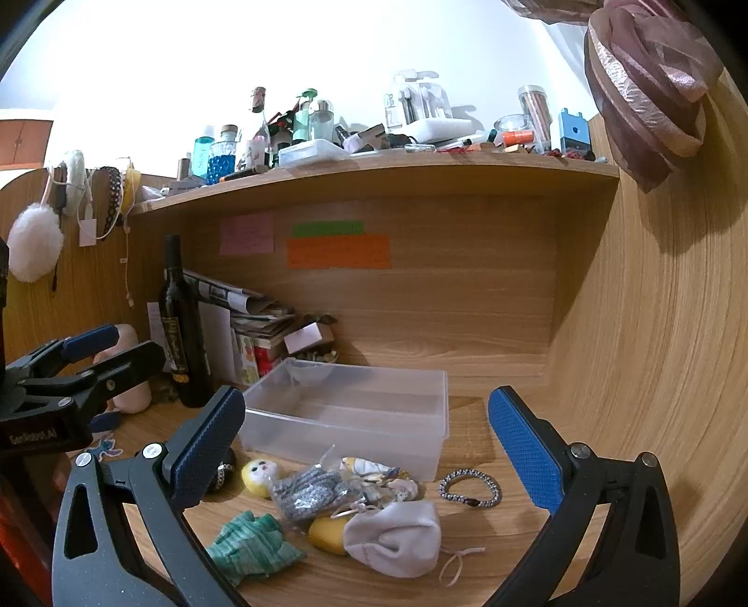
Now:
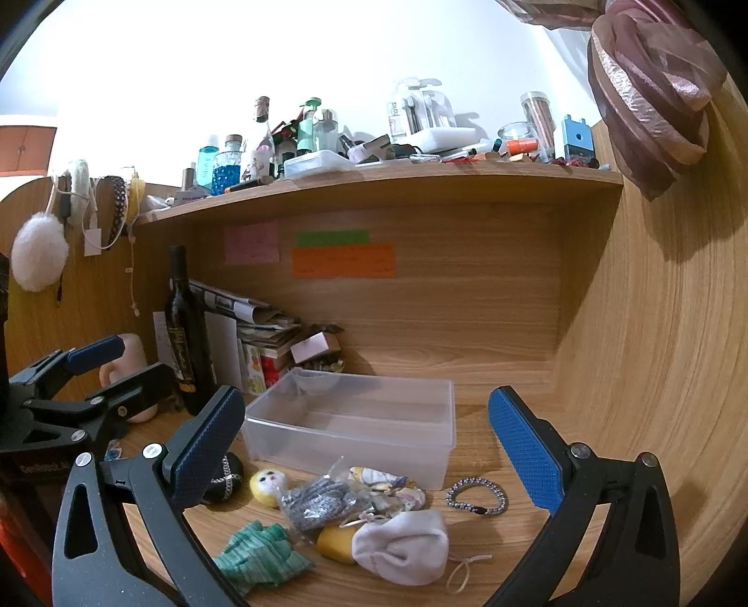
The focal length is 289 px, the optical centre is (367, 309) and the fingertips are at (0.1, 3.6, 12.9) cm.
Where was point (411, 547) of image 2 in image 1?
[403, 538]
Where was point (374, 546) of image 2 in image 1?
[366, 536]
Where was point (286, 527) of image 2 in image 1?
[278, 517]
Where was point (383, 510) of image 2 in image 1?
[375, 501]
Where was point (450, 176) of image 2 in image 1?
[445, 165]
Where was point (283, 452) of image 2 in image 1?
[275, 442]
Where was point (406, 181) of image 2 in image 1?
[400, 171]
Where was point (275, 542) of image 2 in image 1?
[267, 533]
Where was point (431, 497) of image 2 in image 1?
[423, 488]
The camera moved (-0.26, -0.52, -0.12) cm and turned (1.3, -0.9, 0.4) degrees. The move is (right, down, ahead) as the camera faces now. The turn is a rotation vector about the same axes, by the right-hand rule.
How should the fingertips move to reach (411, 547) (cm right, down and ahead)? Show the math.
Match in image 1: (403, 538)
Lens distortion: too large to triangulate
Depth ≈ 15.5 cm
Right of the camera ≈ 3.2 cm
Down from the camera ≈ 17.4 cm
From the fingertips = (right, down, depth) - fingertips = (3.2, 17.4, 15.5) - (0.1, 3.6, 12.9) = (3.1, 13.8, 2.6) cm
If I closed now, would that point be between the fingertips? no
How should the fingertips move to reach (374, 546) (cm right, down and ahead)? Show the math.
Match in image 1: (366, 536)
Lens distortion: too large to triangulate
Depth ≈ 16.6 cm
Right of the camera ≈ 0.5 cm
Down from the camera ≈ 18.3 cm
From the fingertips = (right, down, depth) - fingertips = (0.5, 18.3, 16.6) - (0.1, 3.6, 12.9) = (0.4, 14.7, 3.7) cm
If I closed now, would that point be between the fingertips? no
